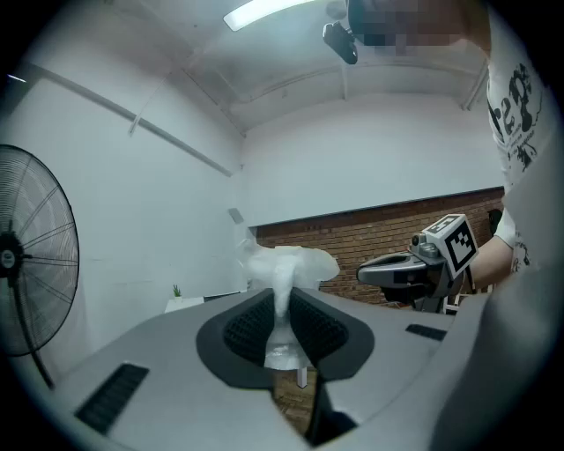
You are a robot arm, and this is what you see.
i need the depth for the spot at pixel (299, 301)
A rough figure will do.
8 cm

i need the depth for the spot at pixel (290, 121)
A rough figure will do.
201 cm

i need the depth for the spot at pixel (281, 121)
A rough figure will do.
208 cm

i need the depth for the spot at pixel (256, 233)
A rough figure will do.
207 cm

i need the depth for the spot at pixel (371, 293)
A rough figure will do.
134 cm

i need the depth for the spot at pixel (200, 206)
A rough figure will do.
140 cm

